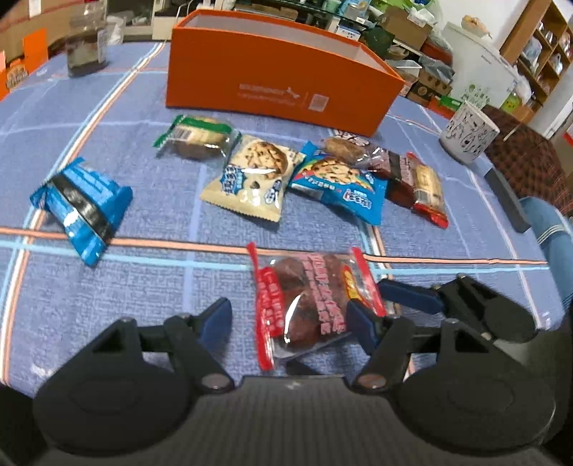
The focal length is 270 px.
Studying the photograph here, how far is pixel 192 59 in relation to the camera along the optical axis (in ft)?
0.731

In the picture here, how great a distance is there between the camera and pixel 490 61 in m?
1.168

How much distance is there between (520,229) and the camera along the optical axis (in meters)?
0.391

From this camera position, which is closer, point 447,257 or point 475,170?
point 447,257

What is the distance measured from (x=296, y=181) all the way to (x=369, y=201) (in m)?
0.071

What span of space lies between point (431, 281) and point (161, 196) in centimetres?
26.2

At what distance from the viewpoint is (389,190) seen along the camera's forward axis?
0.926 feet

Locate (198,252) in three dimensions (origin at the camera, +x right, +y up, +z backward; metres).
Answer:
(-0.071, -0.010, -0.185)

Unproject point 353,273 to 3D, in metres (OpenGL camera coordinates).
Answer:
(0.042, -0.025, -0.190)

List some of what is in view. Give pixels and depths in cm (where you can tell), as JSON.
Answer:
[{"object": "orange box", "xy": [279, 79], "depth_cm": 26.4}, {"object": "blue cookie bag", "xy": [340, 183], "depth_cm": 24.0}, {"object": "blue wafer pack", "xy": [82, 208], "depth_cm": 14.6}, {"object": "dark glass jar", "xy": [88, 47]}, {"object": "green cookie pack", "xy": [197, 138], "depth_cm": 22.3}, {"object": "dark flat block", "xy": [507, 201], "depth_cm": 41.4}]

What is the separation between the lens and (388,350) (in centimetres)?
7.4

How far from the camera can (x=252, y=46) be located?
0.224 metres

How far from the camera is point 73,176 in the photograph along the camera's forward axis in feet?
0.498

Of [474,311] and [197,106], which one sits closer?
[474,311]

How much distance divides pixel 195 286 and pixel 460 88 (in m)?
2.056

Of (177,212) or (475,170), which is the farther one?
(475,170)

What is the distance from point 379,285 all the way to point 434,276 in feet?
0.297

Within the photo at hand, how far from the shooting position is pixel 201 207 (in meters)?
0.207
